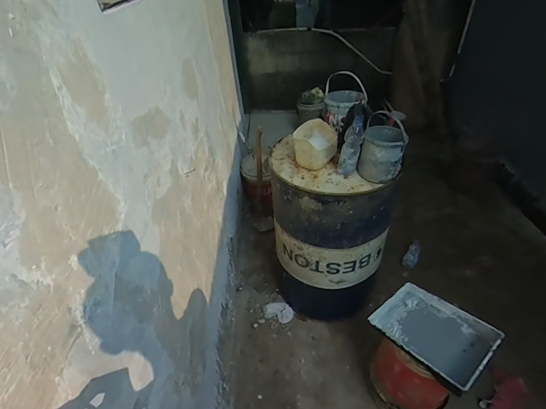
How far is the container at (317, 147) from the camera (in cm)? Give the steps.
Opposite edges: (314, 118), (314, 170)
Real span ≈ 21.5 cm
Span in the image = 170 − 118 = 52 px
Focal length ≈ 300 px
Depth = focal length × real span ÷ span in the image = 300 × 21.5 ÷ 52 = 124.0 cm
